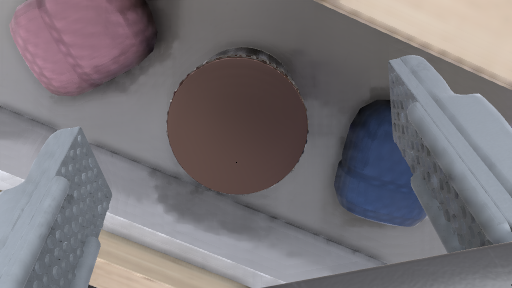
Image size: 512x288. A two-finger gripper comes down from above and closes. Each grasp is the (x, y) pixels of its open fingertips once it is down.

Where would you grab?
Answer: [[161, 126], [285, 52]]

